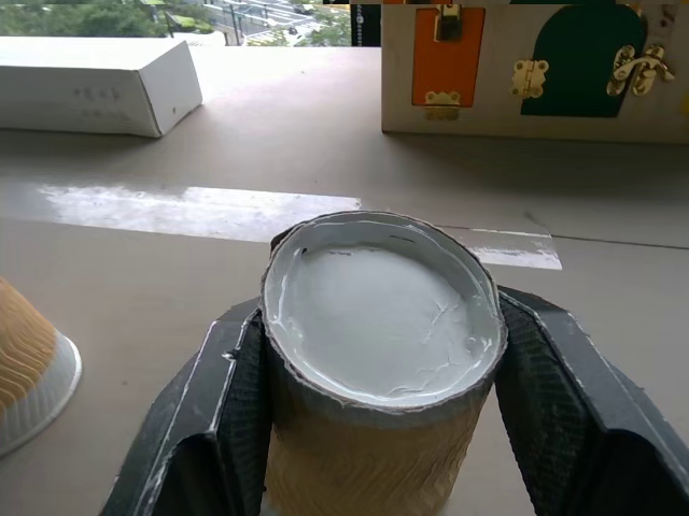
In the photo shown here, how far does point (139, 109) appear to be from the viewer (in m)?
0.388

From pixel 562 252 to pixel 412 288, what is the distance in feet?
0.550

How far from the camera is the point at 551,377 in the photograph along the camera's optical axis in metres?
0.067

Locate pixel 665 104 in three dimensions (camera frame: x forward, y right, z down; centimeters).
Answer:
(31.2, 24.2, -11.3)

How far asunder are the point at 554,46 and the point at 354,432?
33.5cm

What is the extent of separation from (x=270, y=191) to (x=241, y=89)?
0.793 ft

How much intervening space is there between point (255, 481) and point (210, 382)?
21 mm

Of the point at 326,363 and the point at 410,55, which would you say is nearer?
the point at 326,363

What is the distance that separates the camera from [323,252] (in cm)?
10.0

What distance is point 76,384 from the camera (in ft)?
0.613

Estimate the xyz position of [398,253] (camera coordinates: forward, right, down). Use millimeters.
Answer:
(102, 14, -1)

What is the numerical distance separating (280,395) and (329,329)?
1.6 cm

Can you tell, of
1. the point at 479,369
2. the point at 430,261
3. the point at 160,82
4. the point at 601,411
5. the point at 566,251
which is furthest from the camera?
the point at 160,82

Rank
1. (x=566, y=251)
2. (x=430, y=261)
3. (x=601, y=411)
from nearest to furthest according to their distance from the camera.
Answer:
(x=601, y=411)
(x=430, y=261)
(x=566, y=251)

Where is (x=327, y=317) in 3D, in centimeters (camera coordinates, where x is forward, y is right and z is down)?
(8.8, -0.2, 1.2)

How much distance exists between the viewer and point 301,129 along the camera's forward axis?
38.8 centimetres

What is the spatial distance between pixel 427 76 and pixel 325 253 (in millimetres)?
289

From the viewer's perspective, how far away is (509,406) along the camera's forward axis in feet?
0.274

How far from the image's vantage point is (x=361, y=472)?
0.274 feet

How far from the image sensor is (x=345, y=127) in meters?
0.380

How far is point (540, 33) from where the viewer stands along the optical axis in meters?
0.305

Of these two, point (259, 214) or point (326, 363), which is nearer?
point (326, 363)
